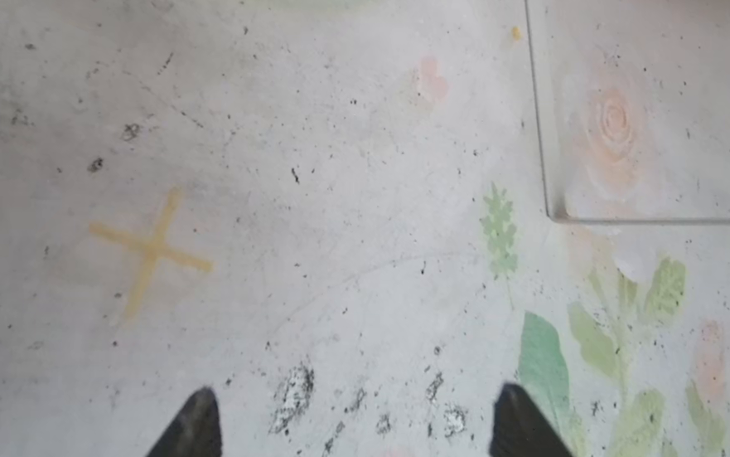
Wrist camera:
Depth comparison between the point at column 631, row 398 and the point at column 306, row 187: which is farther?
That's the point at column 631, row 398.
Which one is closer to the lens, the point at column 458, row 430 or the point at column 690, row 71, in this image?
Closer: the point at column 458, row 430
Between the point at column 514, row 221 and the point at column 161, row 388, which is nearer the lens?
Closer: the point at column 161, row 388
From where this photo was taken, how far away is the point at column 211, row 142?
I'd say 6.2 in.
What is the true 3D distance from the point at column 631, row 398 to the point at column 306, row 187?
It's about 8.2 in.
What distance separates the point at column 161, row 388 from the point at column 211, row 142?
Roughly 2.4 in.
